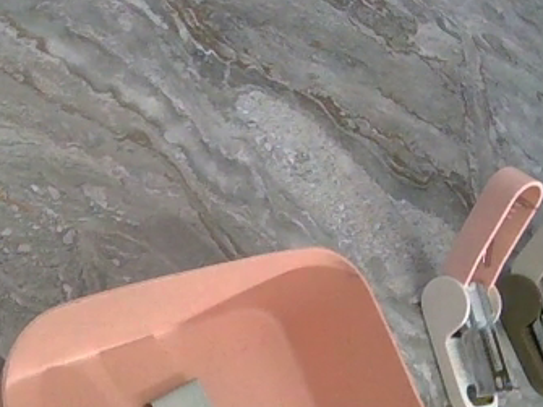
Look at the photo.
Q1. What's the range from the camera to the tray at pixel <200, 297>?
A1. That's 205 mm.

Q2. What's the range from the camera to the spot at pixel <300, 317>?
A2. That's 242 mm.

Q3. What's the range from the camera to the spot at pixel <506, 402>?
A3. That's 313 mm.

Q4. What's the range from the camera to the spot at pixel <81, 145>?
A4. That's 232 mm.

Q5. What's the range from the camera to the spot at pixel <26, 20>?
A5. That's 242 mm.

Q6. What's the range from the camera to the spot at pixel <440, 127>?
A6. That's 391 mm.

